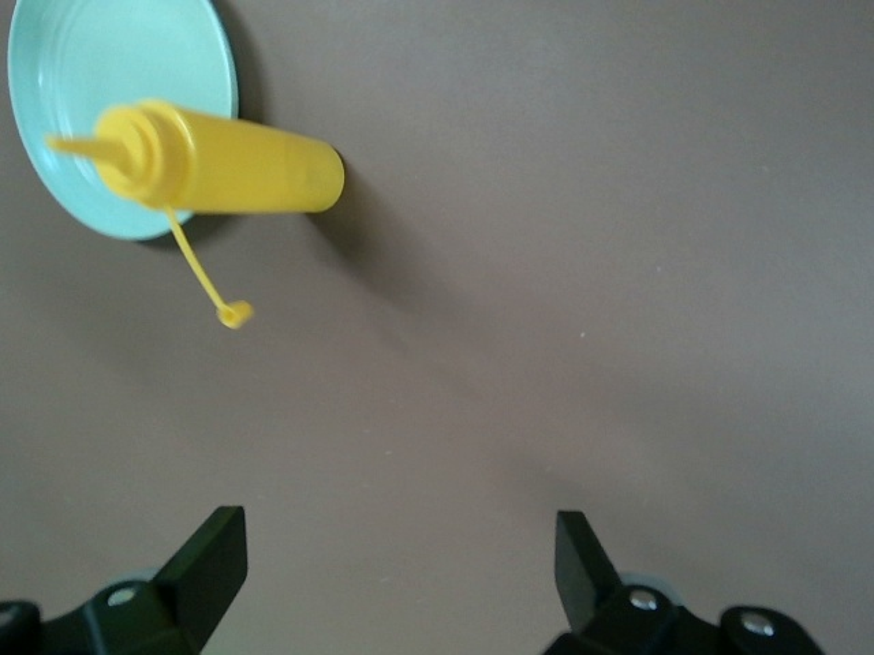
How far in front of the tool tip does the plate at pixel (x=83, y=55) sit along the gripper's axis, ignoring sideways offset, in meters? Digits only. 0.253
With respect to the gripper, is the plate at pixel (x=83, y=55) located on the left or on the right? left
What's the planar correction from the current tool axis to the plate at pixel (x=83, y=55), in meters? left: 0.249 and up: 0.235
